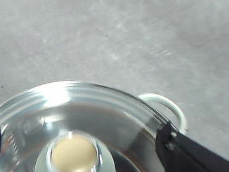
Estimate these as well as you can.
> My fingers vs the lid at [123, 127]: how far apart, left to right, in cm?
That's 5.2cm to the right.
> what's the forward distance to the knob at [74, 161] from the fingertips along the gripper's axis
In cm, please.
I'd say 10.0cm.
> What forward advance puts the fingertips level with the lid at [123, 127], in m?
0.215m or so.
